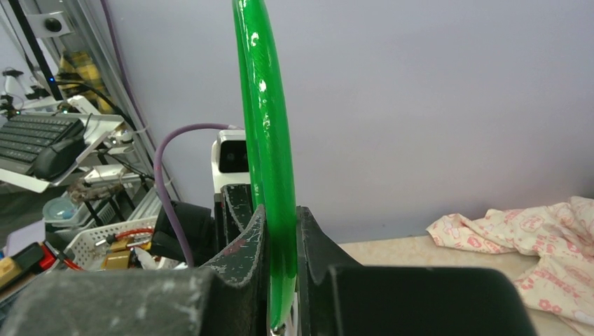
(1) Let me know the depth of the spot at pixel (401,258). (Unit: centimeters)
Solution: 67.9 cm
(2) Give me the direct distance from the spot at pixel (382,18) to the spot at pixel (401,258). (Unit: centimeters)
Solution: 49.6 cm
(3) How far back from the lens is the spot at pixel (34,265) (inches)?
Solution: 70.3 in
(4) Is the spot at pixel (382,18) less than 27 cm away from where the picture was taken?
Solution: no
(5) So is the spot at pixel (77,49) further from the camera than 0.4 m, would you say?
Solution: yes
